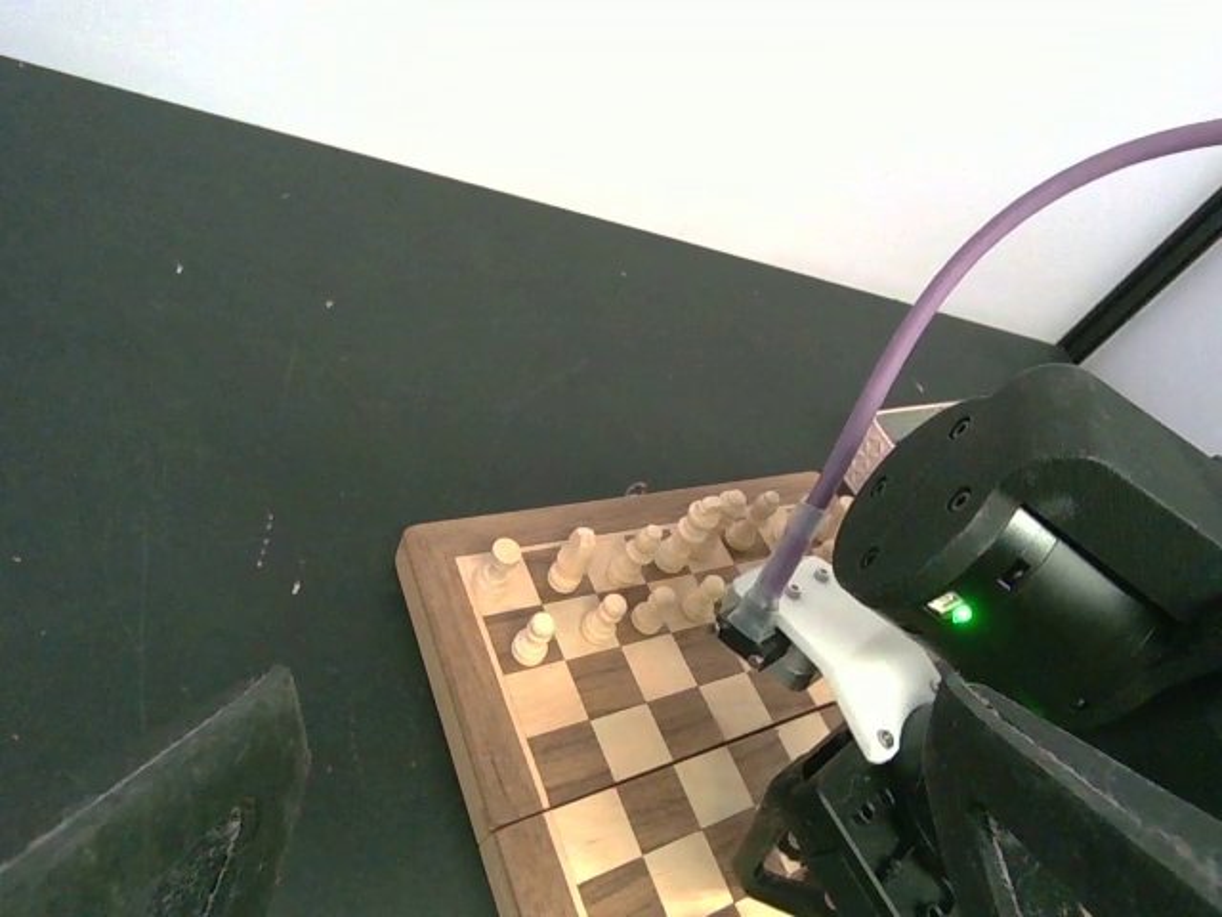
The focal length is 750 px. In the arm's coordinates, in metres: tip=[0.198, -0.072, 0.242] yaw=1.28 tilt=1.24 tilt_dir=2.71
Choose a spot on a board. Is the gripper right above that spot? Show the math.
Board: pixel (449, 690)
Going straight down, the gripper lands: below the picture
Offset right in the picture: about 0.010 m
Offset up in the picture: about 0.109 m
Picture right, in the arm's axes = (cos(yaw), sin(yaw)) = (cos(1.28), sin(1.28)) = (0.287, 0.958)
Picture up, in the arm's axes = (-sin(yaw), cos(yaw)) = (-0.958, 0.287)
Move = offset right * picture right + offset up * picture up = 0.010 * (0.287, 0.958) + 0.109 * (-0.958, 0.287) = (-0.102, 0.041) m
New position = tip + move = (0.198, -0.072) + (-0.102, 0.041) = (0.096, -0.031) m
Distance to move = sqrt((-0.102)^2 + 0.041^2) = 0.110 m
Lined up (within 0.02 m)? 0.110 >= 0.02, so no
